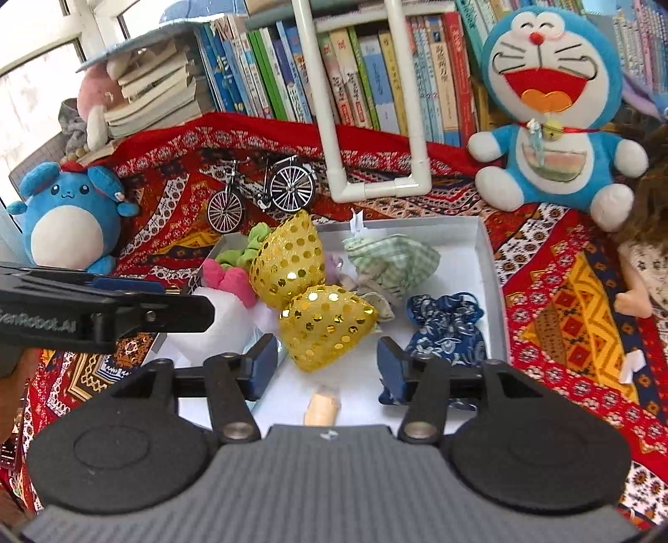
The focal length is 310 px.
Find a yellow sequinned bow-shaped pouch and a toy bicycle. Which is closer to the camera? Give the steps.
Yellow sequinned bow-shaped pouch: at (326, 321), depth ≈ 20.9 cm
Toy bicycle: at (267, 194), depth ≈ 42.3 cm
Comparison: 20.9 < 42.3
Closer to the camera: yellow sequinned bow-shaped pouch
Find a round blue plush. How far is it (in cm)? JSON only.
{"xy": [67, 217], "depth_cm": 37.0}
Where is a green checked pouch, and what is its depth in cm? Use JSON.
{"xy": [392, 259], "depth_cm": 22.9}
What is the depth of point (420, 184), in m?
0.367
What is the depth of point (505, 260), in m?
0.271
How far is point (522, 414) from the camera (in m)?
0.055
